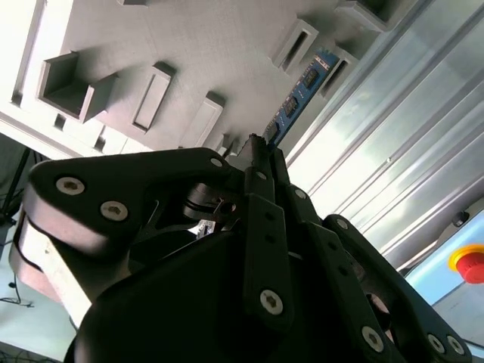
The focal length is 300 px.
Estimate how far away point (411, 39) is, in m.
0.226
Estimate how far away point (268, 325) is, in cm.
6.1
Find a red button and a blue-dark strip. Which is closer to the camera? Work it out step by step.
Red button: at (470, 265), depth ≈ 26.7 cm
Blue-dark strip: at (325, 60), depth ≈ 14.0 cm
Comparison: 14.0 < 26.7
Closer: blue-dark strip
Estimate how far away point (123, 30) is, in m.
0.227
